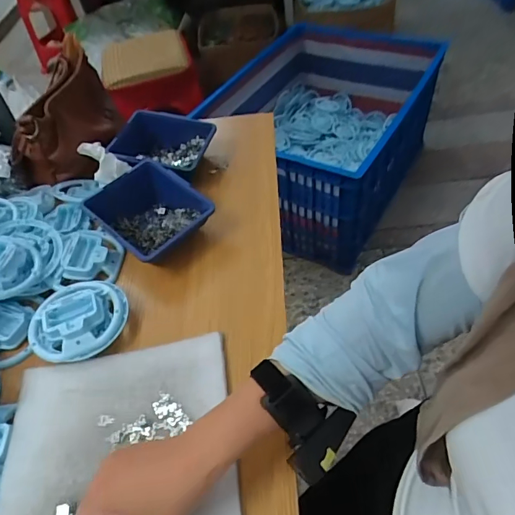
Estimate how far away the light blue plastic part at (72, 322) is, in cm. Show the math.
Edge pixels: (30, 322), (126, 322)
Physical span ≈ 11.0 cm
Span in the image = 126 - 30 = 96 px
Focal length ≈ 430 px
Distance = focal length × physical span / span in the image = 430 × 11.0 / 96 = 49.3 cm
